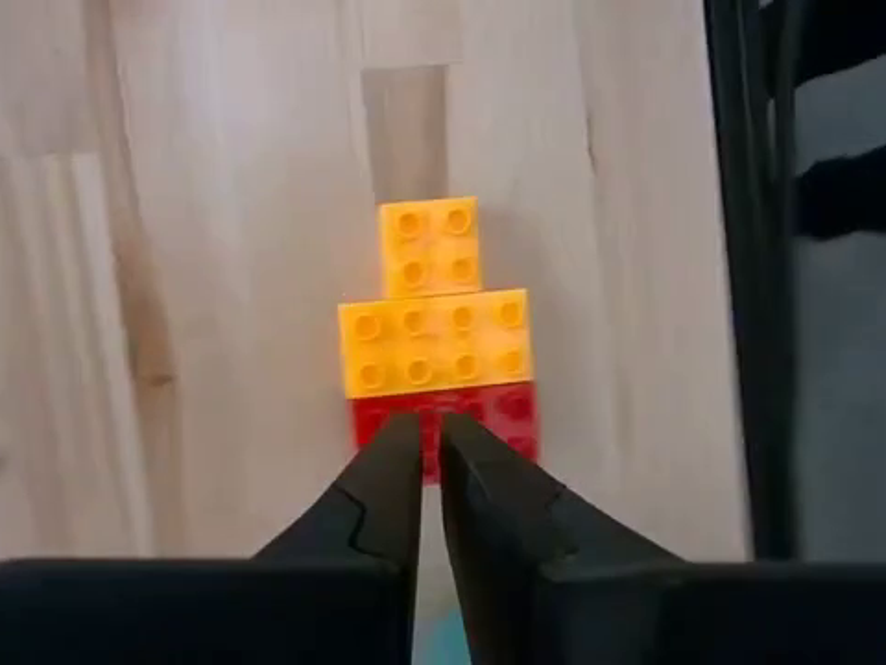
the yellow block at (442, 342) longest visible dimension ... 6 centimeters
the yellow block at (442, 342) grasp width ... 3 centimeters
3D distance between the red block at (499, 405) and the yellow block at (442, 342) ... 3 centimeters
